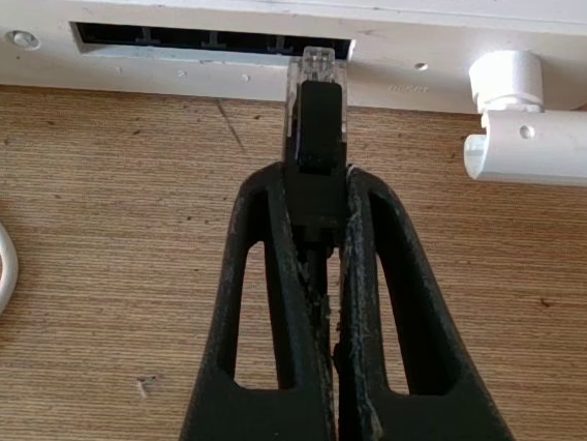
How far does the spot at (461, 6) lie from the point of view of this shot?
0.128 m, roughly.
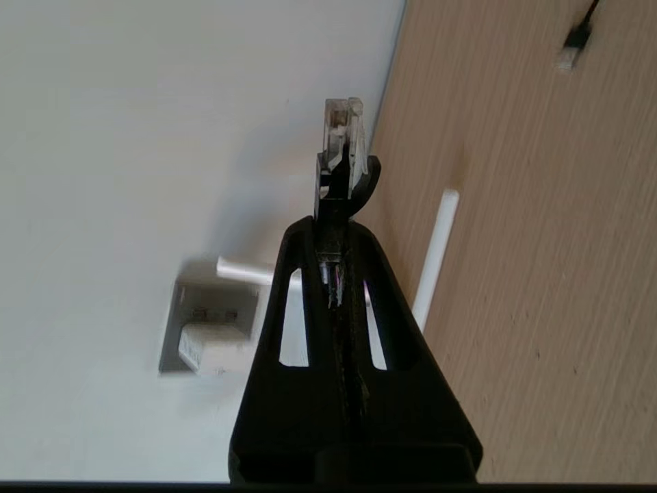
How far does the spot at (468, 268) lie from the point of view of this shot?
0.413 m, roughly.
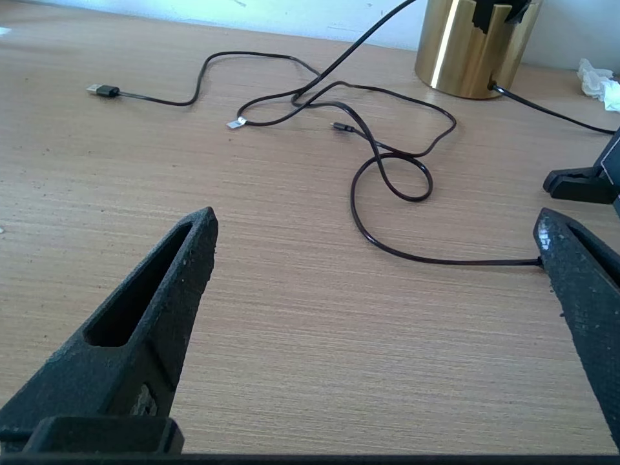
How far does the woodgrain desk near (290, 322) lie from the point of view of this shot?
0.289 m, roughly.
